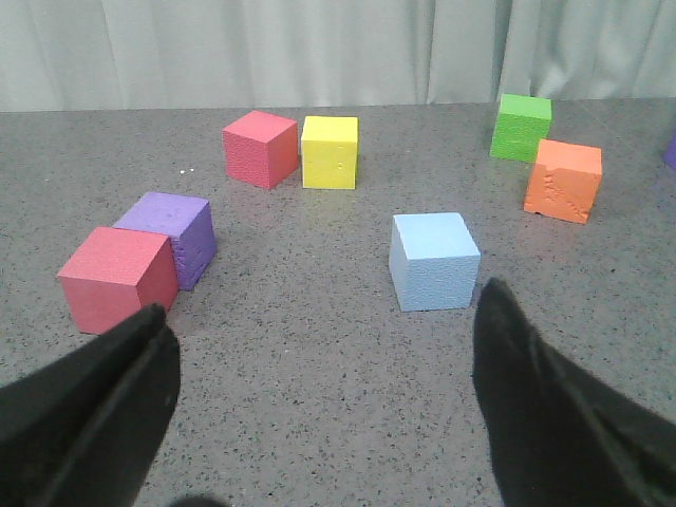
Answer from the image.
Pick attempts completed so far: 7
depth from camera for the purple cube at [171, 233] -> 42.0 centimetres
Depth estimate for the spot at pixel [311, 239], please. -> 51.6 centimetres
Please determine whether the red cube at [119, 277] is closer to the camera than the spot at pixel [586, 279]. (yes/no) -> Yes
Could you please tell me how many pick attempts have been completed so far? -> 7 pick attempts
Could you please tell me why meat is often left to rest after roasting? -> Resting lets the juices settle back through the meat, so it stays moist when sliced.
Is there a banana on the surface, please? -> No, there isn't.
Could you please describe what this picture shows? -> Several colourful cubes are spread over a speckled grey surface, with dark gripper fingers in the foreground and a pale curtain-like backdrop behind.
